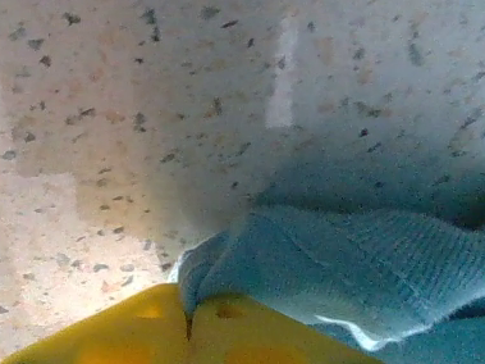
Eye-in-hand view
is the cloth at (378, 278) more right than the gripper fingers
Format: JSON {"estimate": true}
